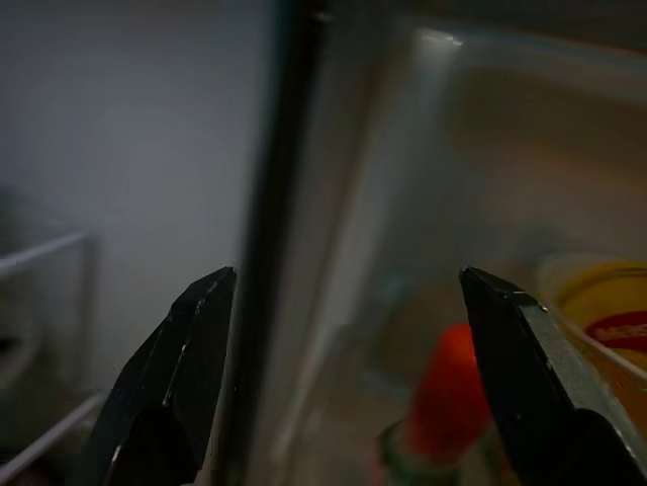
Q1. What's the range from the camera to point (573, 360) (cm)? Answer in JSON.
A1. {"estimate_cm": 7.0}

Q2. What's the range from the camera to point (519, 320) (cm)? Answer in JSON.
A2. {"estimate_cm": 8.0}

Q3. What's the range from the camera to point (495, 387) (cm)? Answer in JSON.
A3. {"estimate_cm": 8.7}

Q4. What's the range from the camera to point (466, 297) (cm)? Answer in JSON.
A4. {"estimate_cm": 10.6}

